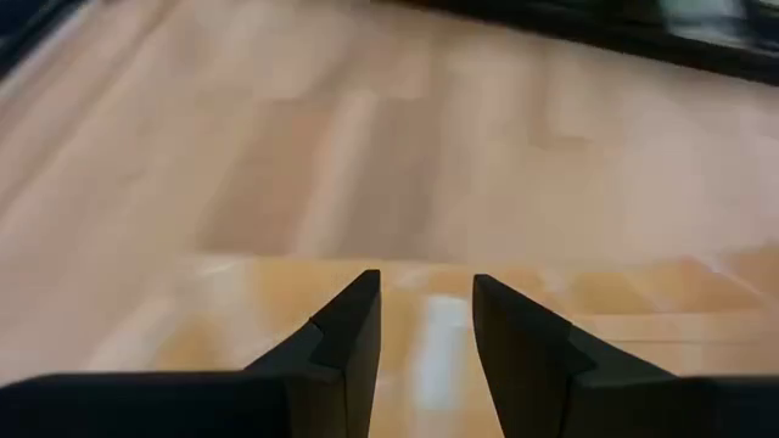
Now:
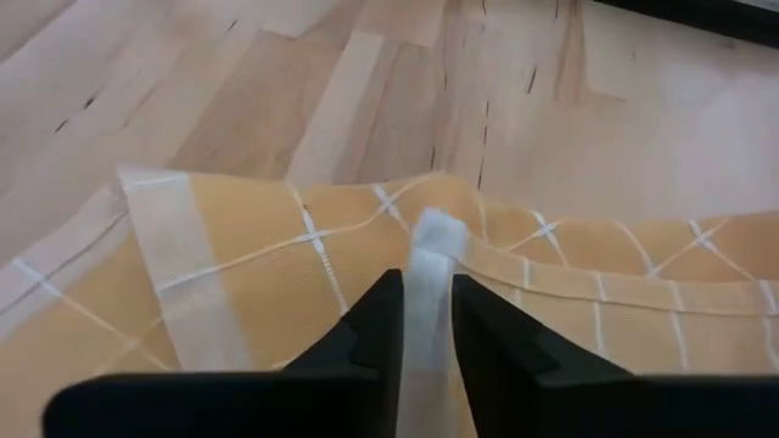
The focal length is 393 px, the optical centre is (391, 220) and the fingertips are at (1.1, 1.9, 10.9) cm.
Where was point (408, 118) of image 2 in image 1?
[396, 170]
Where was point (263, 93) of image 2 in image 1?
[273, 155]
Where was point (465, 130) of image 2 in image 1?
[448, 178]
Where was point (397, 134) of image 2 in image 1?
[389, 185]
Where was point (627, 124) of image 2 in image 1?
[590, 163]
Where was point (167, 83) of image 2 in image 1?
[195, 153]
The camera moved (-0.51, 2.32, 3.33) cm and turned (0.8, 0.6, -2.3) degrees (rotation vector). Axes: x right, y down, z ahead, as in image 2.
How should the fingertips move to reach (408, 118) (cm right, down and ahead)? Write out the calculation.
Same point in image 1: (396, 170)
Lens distortion: small
With the camera's turn undone = (396, 170) rotated by (-0.8, -0.6, 2.3) degrees = (394, 176)
Parallax in y = 176 - 118 = 58 px
Pixels from centre = 176 - 220 = -44 px
Depth = (focal length * move down - pixels from centre * move ahead) / parallax = (393 * 2.32 - (-44) * 3.33) / 58 = (911.76 - (-146.52)) / 58 = 1058.28 / 58 = 18.2 cm
Right of the camera = (x - centre x) * depth / focal length = (408 - 391) * 18.2 / 393 = 0.8 cm
Down from the camera = (y - centre y) * depth / focal length = (118 - 220) * 18.2 / 393 = -4.7 cm
Offset = (right, down, depth) - fingertips = (0.8, -4.7, 18.2) - (1.1, 1.9, 10.9) = (-0.3, -6.6, 7.3) cm
Would closing now pinch that exact spot? no
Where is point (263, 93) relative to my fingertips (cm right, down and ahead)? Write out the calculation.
Same point in image 1: (273, 155)
Lens distortion: small
With the camera's turn undone = (273, 155) rotated by (-0.8, -0.6, 2.3) degrees = (271, 156)
Parallax in y = 156 - 93 = 63 px
Pixels from centre = 156 - 220 = -64 px
Depth = (focal length * move down - pixels from centre * move ahead) / parallax = (393 * 2.32 - (-64) * 3.33) / 63 = (911.76 - (-213.12)) / 63 = 1124.88 / 63 = 17.9 cm
Right of the camera = (x - centre x) * depth / focal length = (263 - 391) * 17.9 / 393 = -5.8 cm
Down from the camera = (y - centre y) * depth / focal length = (93 - 220) * 17.9 / 393 = -5.8 cm
Offset = (right, down, depth) - fingertips = (-5.8, -5.8, 17.9) - (1.1, 1.9, 10.9) = (-6.9, -7.7, 7.0) cm
Would closing now pinch that exact spot? no
